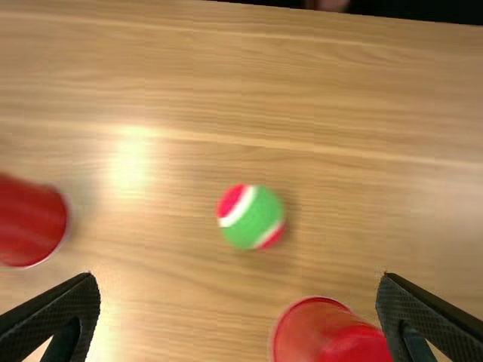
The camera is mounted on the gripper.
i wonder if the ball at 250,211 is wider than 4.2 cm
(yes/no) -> yes
